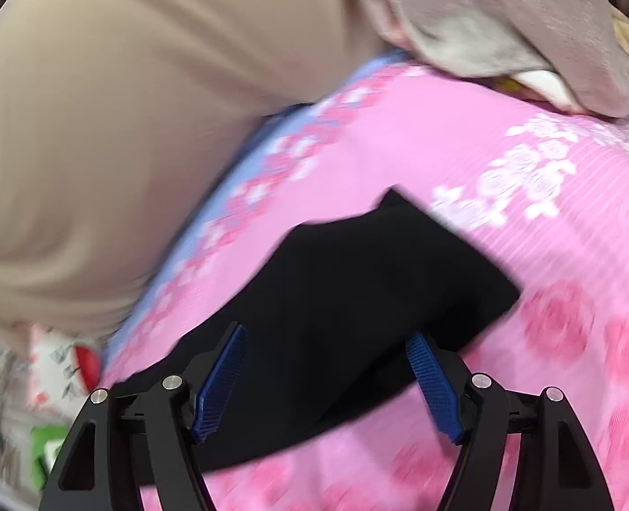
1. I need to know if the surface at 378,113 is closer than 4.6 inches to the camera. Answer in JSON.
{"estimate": false}
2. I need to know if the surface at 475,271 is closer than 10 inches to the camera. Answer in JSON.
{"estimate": true}
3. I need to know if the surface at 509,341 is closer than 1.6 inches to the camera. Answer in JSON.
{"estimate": false}
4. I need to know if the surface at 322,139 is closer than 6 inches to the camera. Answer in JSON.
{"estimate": false}
